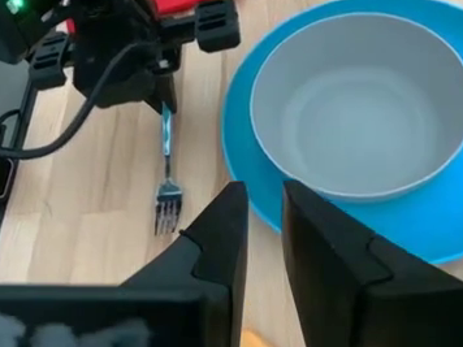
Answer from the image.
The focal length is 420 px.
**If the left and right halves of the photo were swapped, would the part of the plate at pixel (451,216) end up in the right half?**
no

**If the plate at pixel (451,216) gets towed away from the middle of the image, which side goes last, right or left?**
left

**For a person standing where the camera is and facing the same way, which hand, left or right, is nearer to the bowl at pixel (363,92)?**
right

